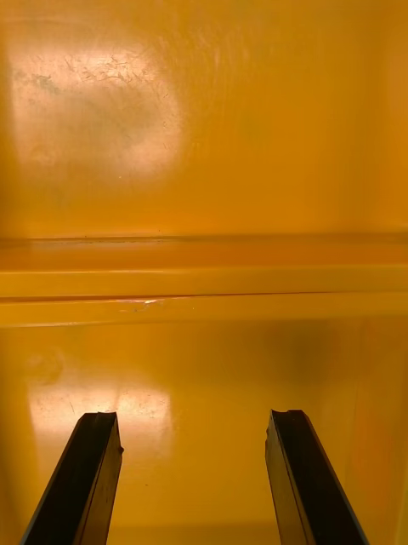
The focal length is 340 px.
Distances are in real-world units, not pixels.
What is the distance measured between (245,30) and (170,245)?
0.462ft

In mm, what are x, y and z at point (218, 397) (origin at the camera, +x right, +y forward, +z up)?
(18, 268, -107)

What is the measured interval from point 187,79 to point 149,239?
106 mm

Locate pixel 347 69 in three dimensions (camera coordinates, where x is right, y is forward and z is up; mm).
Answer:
(95, 208, 123)

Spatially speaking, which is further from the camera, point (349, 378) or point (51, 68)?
point (349, 378)

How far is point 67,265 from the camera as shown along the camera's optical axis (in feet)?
0.613

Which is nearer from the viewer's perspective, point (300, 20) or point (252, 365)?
point (300, 20)

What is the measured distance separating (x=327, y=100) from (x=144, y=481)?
1.088 feet

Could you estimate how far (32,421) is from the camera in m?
0.272

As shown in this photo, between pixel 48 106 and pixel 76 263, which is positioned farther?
pixel 48 106

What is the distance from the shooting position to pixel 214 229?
9.20 inches

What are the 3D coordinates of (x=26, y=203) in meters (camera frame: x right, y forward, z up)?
(-0.117, 0.229, 0.042)

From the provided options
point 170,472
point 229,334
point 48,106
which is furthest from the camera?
point 170,472

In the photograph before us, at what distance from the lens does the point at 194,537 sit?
306 mm

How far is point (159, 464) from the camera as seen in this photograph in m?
0.285

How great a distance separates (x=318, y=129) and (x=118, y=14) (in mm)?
142

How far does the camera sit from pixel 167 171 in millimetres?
224

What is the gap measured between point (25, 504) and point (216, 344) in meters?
0.230

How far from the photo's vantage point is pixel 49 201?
22.8cm

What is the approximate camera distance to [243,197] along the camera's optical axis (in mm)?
228

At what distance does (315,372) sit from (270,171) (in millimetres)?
159

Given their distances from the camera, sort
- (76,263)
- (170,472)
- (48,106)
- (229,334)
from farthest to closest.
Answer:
(170,472) → (229,334) → (48,106) → (76,263)

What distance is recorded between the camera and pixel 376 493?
0.835 ft
